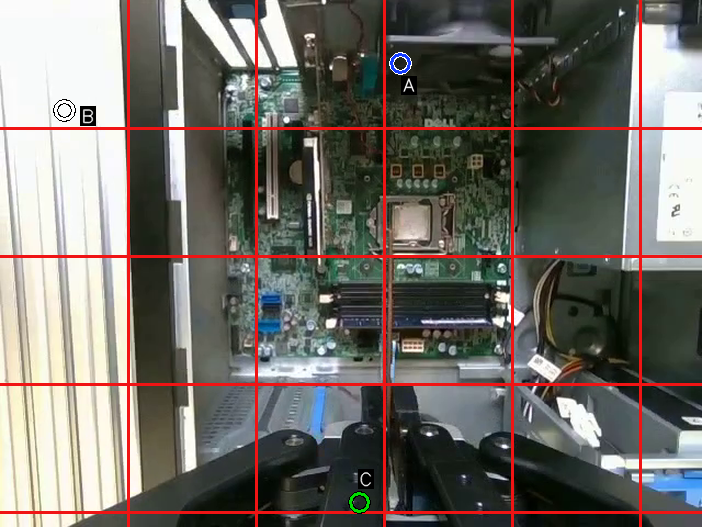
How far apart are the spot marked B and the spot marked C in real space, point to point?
17.0 inches
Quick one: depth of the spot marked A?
10.2 inches
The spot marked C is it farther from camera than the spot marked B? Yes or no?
No
